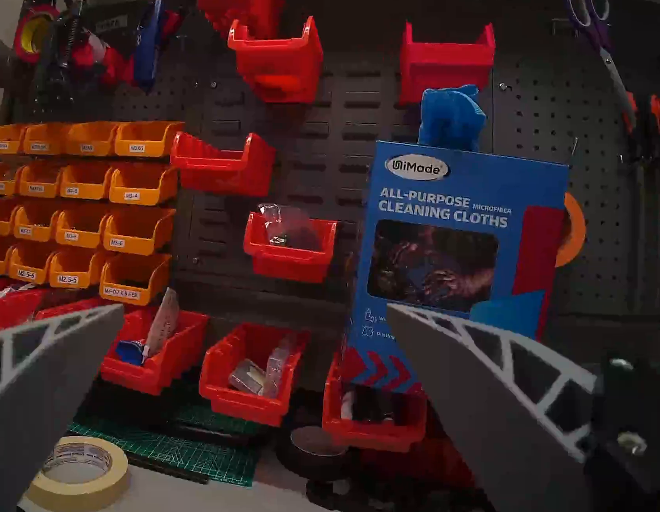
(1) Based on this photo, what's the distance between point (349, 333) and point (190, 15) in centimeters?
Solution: Just about 61.1 cm.
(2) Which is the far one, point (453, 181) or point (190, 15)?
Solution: Point (190, 15), I'd say.
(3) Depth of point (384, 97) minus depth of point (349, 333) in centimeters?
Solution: Roughly 18.5 cm farther from the camera.
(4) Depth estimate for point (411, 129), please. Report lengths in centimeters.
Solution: About 57.4 cm.
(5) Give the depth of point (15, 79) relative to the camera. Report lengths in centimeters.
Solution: Looks like 55.5 cm.
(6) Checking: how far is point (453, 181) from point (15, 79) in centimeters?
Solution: 76.7 cm or so.
